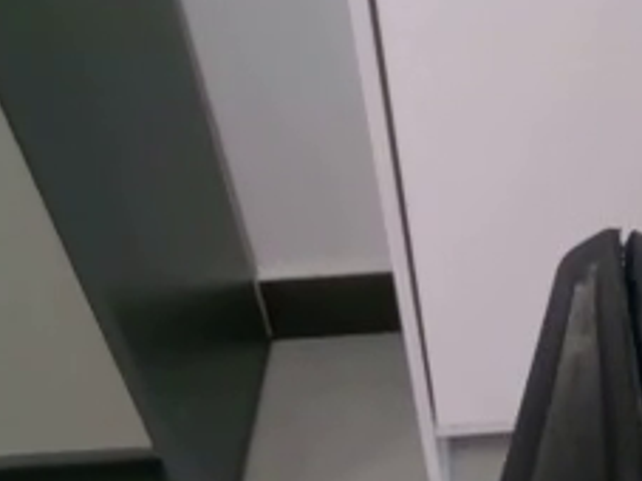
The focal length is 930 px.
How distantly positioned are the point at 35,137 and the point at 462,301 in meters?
0.25

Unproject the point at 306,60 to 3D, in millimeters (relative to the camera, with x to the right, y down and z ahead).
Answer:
(-7, -145, 785)

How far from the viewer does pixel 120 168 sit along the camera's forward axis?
639mm

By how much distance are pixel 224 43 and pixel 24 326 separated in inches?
11.46

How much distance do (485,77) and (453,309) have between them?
0.16 m

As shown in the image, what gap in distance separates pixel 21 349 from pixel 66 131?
143mm

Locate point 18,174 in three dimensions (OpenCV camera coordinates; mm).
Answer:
(-155, -34, 549)

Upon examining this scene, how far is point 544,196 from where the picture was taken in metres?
0.51

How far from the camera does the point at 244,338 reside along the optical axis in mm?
865

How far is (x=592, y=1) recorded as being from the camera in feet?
1.44

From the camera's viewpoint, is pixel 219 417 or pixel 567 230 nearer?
pixel 567 230

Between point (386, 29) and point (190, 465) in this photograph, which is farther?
point (190, 465)

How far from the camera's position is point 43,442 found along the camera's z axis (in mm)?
674

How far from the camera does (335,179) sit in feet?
2.78

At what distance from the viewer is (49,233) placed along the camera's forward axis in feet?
1.87

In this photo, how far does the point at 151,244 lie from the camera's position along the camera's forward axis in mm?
677

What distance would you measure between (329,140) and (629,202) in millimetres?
367

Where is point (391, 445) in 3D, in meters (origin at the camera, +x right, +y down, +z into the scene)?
(0.063, 0.180, 0.811)

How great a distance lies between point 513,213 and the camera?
520 mm

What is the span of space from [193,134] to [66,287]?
22.4 cm

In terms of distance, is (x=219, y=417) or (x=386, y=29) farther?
(x=219, y=417)
